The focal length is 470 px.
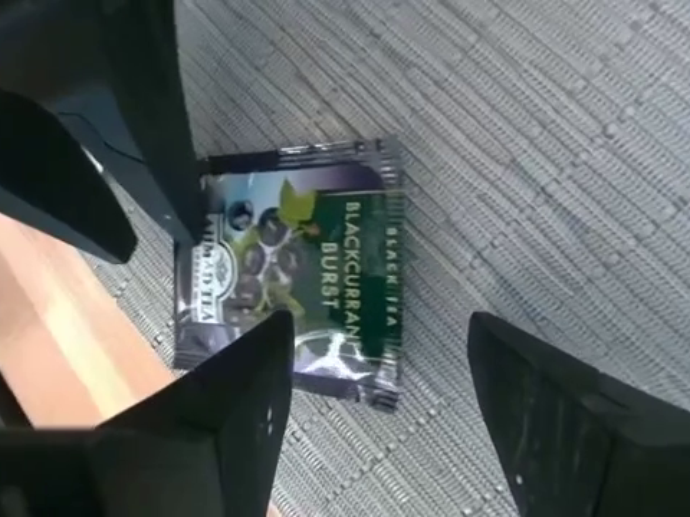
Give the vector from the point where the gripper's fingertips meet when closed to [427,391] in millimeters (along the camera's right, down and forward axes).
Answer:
(9, 14, 4)

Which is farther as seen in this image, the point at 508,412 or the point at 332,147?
the point at 332,147

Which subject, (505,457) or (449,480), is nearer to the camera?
(505,457)

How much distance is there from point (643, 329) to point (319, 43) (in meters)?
0.10

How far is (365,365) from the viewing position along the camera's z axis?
114mm

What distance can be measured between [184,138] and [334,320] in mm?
57

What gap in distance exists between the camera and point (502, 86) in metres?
0.10

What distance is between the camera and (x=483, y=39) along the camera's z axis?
9.8 centimetres

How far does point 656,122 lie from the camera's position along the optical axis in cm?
8.7

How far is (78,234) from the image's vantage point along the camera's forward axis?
12.6 centimetres

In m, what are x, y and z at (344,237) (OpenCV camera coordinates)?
(0.000, -0.005, 0.114)

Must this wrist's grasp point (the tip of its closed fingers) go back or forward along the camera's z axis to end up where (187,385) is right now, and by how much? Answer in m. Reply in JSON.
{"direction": "back", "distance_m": 0.041}

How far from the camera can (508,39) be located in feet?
0.31

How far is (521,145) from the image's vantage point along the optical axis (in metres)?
0.10

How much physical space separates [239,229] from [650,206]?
0.10 metres

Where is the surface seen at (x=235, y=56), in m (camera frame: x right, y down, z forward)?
(-0.029, -0.054, 0.124)

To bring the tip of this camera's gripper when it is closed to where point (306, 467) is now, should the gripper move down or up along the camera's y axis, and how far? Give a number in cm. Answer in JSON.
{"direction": "down", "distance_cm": 4.0}

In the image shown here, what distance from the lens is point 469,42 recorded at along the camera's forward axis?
0.325ft

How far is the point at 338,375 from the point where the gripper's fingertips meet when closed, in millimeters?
18

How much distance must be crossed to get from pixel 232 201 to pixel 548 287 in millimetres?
82

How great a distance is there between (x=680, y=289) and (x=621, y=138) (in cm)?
3.1

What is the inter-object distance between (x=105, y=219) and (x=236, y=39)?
6.2 cm

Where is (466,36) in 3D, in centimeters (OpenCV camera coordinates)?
(2.6, -4.7, 9.9)

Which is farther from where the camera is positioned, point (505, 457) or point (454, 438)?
point (454, 438)

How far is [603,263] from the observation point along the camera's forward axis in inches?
3.71
